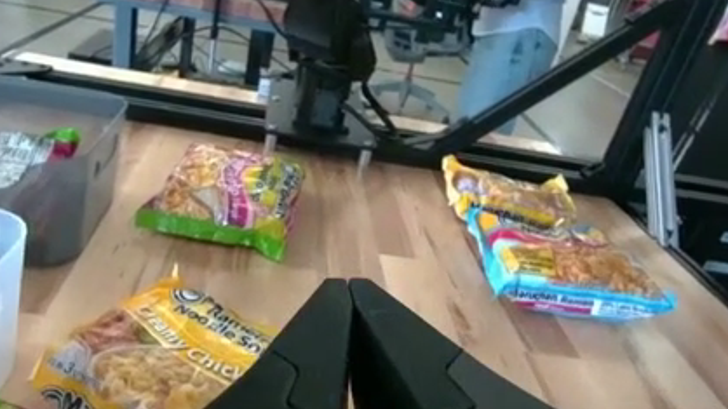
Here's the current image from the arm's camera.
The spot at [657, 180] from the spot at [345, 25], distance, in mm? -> I'd say 379 millimeters.
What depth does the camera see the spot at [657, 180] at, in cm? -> Looks like 65.0 centimeters.
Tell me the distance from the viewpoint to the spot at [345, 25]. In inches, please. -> 22.2 inches from the camera.
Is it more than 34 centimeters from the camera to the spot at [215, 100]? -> yes
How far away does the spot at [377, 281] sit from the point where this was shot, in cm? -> It's about 43.9 centimeters away.
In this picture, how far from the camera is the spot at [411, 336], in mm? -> 80 millimeters or so.
